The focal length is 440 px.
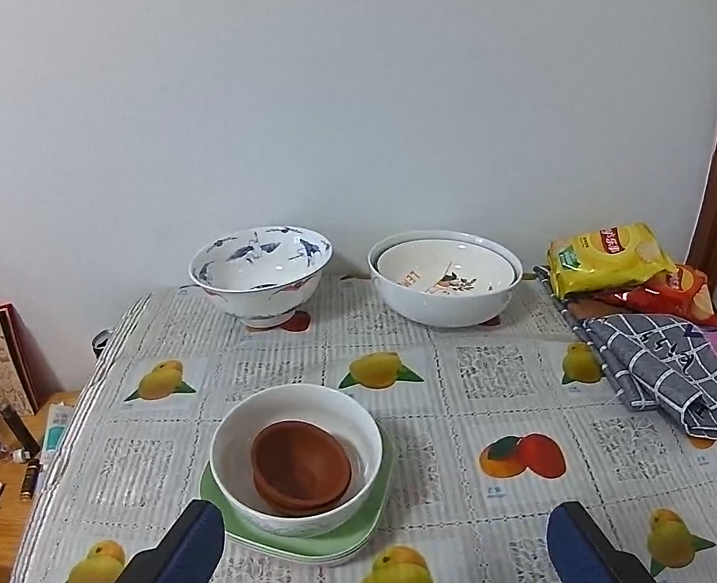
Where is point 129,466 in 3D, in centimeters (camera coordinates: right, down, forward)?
(-22.1, 15.4, 35.7)

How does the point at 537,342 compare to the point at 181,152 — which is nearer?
the point at 537,342

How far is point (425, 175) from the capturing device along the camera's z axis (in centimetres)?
61.3

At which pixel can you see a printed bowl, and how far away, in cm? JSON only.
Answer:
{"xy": [446, 270], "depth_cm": 62.3}

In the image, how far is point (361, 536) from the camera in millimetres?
263

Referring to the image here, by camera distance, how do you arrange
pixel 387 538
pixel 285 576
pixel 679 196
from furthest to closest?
1. pixel 679 196
2. pixel 387 538
3. pixel 285 576

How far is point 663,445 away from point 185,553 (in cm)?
45.1

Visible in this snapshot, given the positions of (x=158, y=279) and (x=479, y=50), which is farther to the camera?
(x=158, y=279)

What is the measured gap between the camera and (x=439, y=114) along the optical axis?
57.3 centimetres

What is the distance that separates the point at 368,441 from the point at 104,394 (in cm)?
33.4

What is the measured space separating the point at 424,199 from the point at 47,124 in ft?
1.926

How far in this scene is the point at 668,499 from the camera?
0.302 m

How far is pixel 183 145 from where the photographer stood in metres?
0.567

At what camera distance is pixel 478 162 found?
60.6 centimetres

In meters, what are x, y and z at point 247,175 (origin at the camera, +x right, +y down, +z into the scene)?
(-0.154, -0.167, 0.596)

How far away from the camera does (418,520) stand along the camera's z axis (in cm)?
31.0

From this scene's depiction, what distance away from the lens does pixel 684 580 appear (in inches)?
8.90

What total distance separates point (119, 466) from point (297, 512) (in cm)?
21.4
